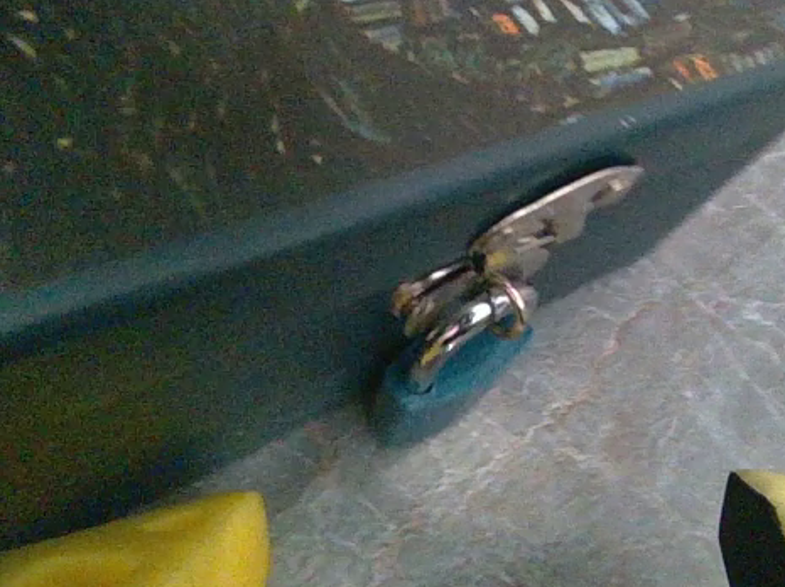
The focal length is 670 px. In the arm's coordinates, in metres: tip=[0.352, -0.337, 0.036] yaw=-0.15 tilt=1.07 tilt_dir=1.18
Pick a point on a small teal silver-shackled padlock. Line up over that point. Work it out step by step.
Small teal silver-shackled padlock: pixel (465, 314)
Where the gripper would land: (441, 534)
Offset right in the image ≈ -0.013 m (as if seen from straight overhead; perspective puts the point's pixel right of the landing spot)
Offset up in the image ≈ 0.017 m
Image right, in the arm's axes = (cos(yaw), sin(yaw)) = (cos(-0.15), sin(-0.15)) = (0.989, -0.149)
Image up, in the arm's axes = (-sin(yaw), cos(yaw)) = (0.149, 0.989)
Move = offset right · image right + offset up · image up = -0.013 · (0.989, -0.149) + 0.017 · (0.149, 0.989) = (-0.010, 0.019) m
New position = tip + move = (0.352, -0.337) + (-0.010, 0.019) = (0.342, -0.318) m
Length of the move = √((-0.010)² + 0.019²) = 0.021 m
Lined up before the move (within 0.02 m)? 0.021 ≥ 0.02, so no
